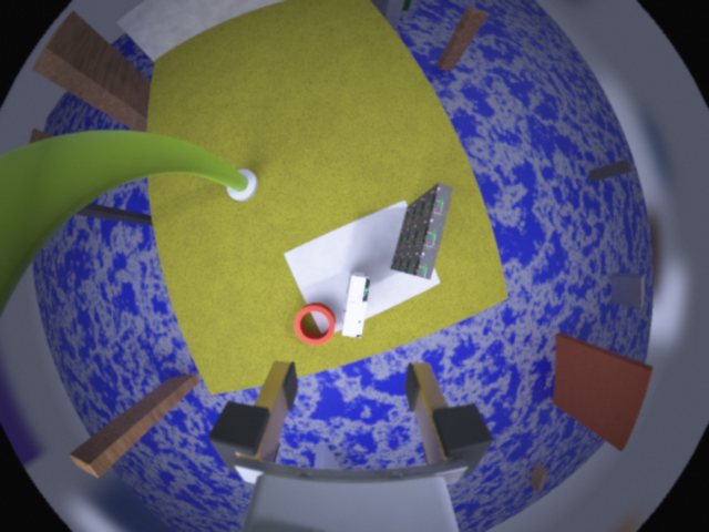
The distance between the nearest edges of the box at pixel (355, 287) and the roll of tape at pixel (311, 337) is 2.2 cm.
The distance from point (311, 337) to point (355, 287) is 24.0 cm.
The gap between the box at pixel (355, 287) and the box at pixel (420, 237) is 7.3 cm.
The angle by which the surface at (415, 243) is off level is 90°.
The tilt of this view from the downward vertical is 4°.
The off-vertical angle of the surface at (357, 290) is 90°.
